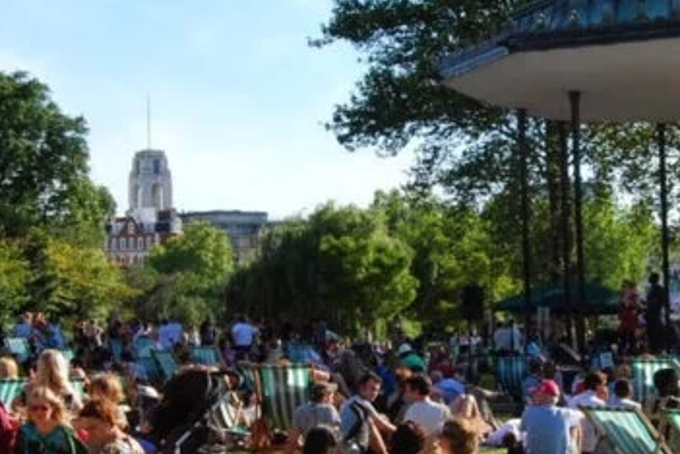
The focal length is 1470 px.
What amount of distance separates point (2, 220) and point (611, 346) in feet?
157

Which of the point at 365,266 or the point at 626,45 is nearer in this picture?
the point at 626,45

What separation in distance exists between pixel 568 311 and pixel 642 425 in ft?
37.3

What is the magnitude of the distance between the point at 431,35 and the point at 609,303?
6988 millimetres

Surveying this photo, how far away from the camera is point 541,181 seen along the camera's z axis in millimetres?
35280

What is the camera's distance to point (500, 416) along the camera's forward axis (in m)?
20.5

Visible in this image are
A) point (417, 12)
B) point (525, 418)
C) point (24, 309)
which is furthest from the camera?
point (24, 309)

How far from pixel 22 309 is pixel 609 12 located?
119 ft

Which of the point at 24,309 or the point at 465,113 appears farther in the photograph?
the point at 24,309

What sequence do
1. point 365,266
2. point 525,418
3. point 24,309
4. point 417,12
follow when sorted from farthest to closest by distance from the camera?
1. point 365,266
2. point 24,309
3. point 417,12
4. point 525,418

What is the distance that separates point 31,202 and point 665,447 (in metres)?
65.6

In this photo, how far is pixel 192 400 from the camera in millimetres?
11828

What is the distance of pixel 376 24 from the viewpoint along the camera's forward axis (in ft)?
106

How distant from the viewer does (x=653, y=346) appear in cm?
2316

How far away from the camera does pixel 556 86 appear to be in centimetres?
2395

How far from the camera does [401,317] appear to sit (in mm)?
73647

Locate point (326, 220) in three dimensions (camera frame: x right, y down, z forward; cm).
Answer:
(-64, -32, 7141)

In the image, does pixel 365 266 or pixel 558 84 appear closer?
pixel 558 84

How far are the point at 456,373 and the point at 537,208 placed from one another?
13.9 m

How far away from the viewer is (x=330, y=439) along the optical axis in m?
9.22

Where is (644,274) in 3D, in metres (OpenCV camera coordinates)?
(14.53, 2.25, 69.35)

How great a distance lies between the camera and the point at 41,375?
1062 centimetres

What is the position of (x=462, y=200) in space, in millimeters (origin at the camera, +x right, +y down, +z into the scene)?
(2867, -615, 34428)
